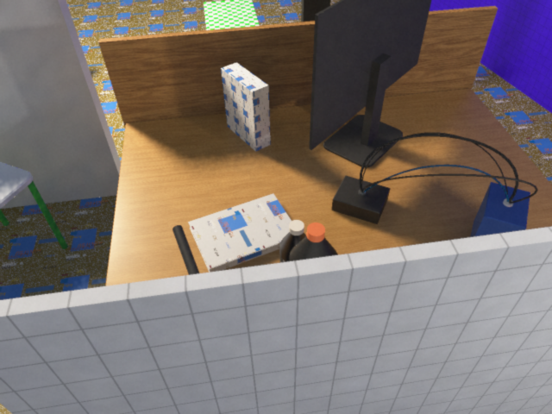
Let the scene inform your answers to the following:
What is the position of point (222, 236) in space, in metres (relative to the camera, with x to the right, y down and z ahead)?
(-0.133, 0.073, 1.130)

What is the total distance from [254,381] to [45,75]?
69.83 inches

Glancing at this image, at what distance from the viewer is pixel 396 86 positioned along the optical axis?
1.580 meters

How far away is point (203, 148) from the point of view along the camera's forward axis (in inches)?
55.37

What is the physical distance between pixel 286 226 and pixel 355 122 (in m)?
0.509

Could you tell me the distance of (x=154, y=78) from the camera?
1.422 meters

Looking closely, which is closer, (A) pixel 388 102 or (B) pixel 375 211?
(B) pixel 375 211

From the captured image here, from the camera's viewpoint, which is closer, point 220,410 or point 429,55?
point 220,410

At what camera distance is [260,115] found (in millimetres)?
1313

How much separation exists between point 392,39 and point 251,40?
41.7cm

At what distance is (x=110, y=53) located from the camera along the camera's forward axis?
1346 mm

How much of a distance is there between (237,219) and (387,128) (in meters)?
0.598

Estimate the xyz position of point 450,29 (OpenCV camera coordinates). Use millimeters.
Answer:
(554, -563, 1459)

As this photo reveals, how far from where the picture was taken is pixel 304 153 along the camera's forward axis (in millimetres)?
1384

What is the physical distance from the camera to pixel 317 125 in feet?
3.724

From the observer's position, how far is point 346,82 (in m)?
1.147

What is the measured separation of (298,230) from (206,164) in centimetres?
55.1

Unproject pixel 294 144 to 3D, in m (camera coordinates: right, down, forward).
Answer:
(0.057, -0.192, 1.414)

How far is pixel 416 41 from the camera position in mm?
1374

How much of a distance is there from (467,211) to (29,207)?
2.160 metres

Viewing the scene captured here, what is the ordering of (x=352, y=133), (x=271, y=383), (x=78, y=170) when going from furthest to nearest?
(x=78, y=170)
(x=352, y=133)
(x=271, y=383)

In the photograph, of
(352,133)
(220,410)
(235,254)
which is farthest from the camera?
(352,133)
